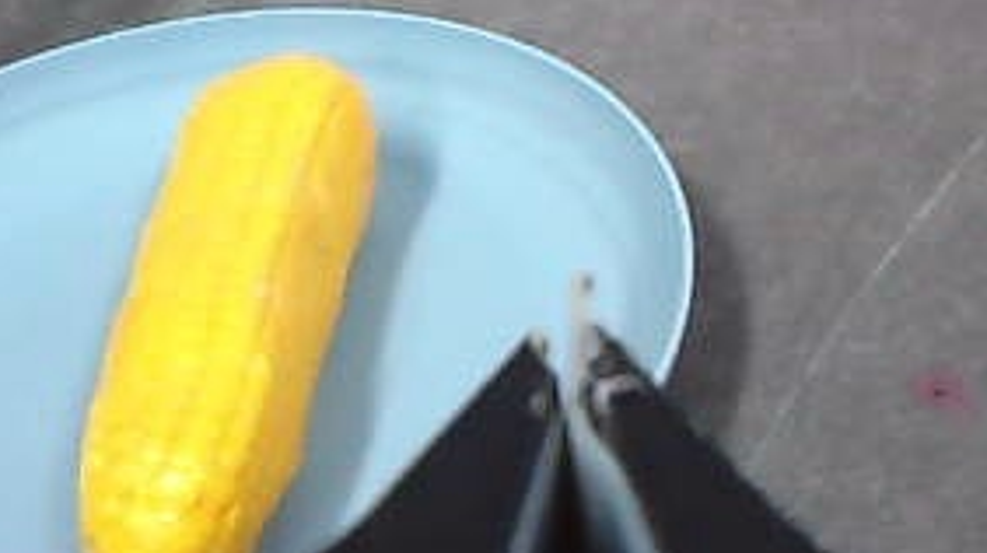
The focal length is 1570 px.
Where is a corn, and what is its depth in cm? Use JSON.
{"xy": [218, 337], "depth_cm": 26.9}
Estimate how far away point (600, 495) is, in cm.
10.3
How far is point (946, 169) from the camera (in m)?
0.355
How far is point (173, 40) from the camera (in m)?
0.386
